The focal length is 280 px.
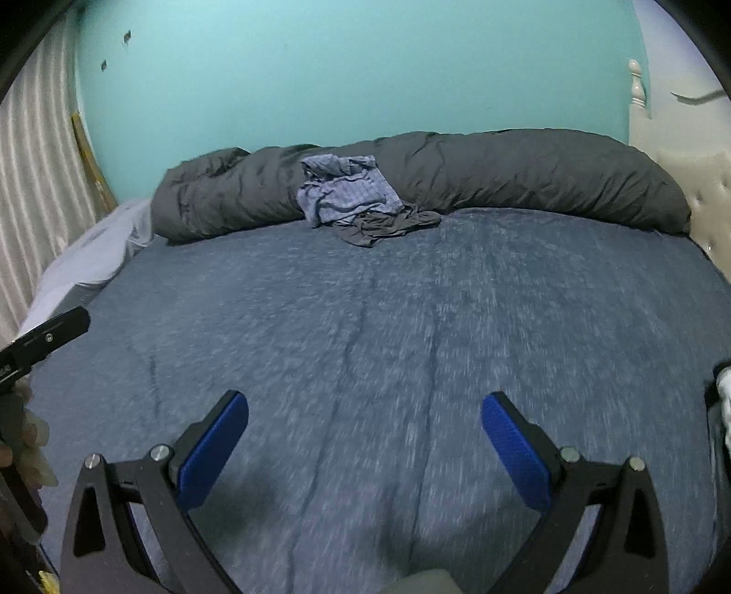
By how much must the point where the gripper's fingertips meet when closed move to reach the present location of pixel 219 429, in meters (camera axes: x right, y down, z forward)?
(-0.053, 0.003, -0.045)

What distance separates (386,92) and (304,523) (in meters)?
1.068

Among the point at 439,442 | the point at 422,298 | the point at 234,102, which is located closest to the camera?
the point at 439,442

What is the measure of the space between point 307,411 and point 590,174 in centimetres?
75.4

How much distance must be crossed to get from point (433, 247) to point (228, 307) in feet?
1.294

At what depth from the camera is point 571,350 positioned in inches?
11.82

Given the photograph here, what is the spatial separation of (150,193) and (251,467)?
5.250ft

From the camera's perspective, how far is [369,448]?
0.867 feet

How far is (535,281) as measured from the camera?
15.95 inches

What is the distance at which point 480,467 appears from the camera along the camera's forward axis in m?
0.230

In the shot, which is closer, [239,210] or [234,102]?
[239,210]

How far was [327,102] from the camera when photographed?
0.769 meters

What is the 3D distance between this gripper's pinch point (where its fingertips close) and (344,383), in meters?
0.205

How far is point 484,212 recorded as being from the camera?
574 mm

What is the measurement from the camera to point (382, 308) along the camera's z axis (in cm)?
41.4

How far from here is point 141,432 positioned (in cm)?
29.2

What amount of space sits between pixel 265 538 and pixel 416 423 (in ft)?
0.650

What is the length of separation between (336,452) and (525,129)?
0.918m

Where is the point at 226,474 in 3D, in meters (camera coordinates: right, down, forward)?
(-0.157, 0.177, 0.252)

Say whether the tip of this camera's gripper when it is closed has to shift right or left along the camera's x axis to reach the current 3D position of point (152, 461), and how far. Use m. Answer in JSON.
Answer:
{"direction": "left", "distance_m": 0.066}

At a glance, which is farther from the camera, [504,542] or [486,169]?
[486,169]

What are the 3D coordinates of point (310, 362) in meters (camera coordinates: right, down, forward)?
(-0.072, 0.059, 0.358)

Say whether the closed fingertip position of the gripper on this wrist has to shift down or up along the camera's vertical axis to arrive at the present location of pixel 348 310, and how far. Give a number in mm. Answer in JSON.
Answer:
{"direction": "up", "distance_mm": 46}

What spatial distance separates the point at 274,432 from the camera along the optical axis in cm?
29.0

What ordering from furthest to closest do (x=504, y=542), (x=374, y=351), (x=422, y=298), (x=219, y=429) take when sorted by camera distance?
(x=422, y=298)
(x=374, y=351)
(x=504, y=542)
(x=219, y=429)

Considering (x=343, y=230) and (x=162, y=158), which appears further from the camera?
(x=162, y=158)

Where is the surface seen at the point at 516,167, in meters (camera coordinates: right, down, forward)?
(0.341, -0.340, 0.517)
